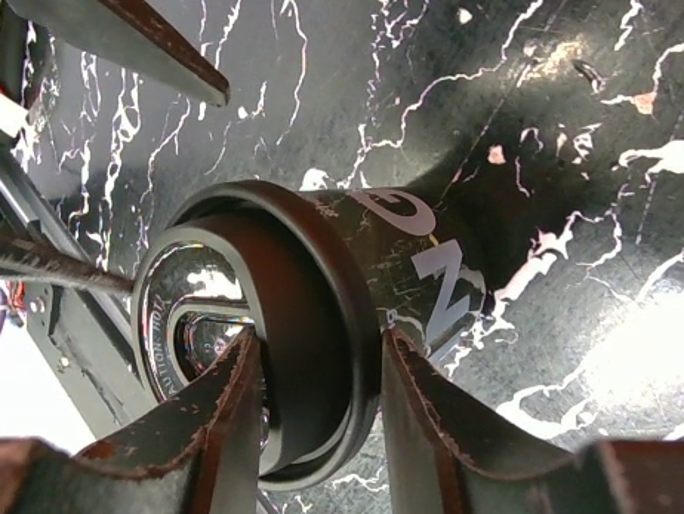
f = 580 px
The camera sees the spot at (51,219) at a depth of four hundred seventy-two millimetres.
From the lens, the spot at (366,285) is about one hundred forty-two millimetres away.
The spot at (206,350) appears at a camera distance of one hundred sixty-one millimetres.
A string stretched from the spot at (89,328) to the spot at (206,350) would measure three hundred forty-eight millimetres.
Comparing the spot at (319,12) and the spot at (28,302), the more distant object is the spot at (28,302).
